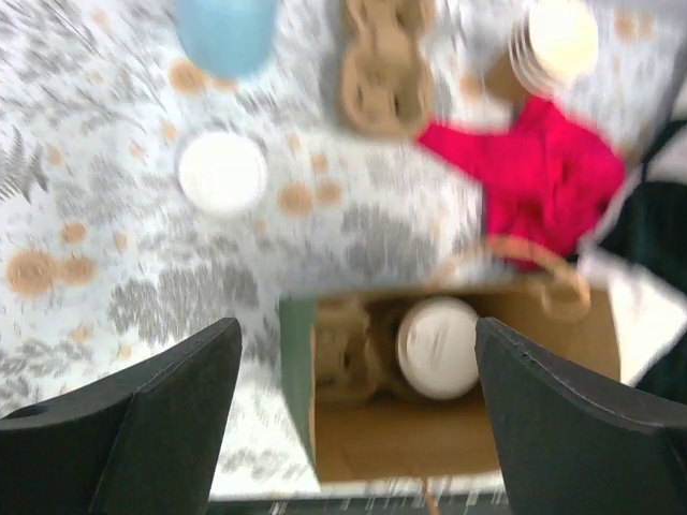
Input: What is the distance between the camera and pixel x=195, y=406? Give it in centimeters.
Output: 10.9
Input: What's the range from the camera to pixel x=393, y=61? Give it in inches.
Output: 20.4
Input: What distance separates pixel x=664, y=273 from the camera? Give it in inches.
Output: 18.7
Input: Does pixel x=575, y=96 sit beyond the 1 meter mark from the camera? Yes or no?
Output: No.
